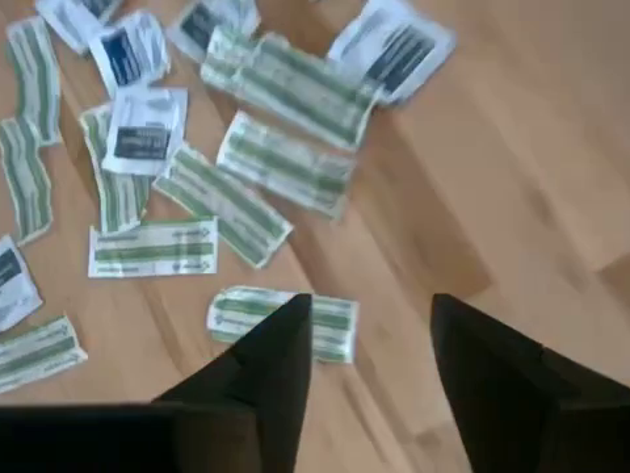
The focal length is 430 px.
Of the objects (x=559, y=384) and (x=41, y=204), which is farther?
(x=41, y=204)

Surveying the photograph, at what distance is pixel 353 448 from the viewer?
0.755 feet

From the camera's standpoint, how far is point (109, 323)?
0.273 m

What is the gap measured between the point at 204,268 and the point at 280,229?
53 mm

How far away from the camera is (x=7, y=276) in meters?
0.295

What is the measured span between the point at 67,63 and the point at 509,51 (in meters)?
0.280

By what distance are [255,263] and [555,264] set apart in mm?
161

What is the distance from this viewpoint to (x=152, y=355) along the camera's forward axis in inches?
10.41

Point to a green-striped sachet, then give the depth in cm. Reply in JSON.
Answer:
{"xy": [334, 330], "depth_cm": 23.6}

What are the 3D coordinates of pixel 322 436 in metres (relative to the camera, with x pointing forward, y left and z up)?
(0.235, -0.004, -0.111)

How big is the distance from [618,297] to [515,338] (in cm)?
16.8

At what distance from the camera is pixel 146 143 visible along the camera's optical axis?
0.272 meters

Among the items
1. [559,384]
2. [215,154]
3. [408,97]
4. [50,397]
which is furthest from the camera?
[50,397]

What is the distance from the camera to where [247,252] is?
251mm

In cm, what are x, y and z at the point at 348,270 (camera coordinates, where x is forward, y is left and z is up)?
(23.6, -1.9, -1.9)

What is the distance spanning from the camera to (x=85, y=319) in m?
0.278

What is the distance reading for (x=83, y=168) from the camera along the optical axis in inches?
11.16

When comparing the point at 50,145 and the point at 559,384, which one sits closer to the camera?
the point at 559,384
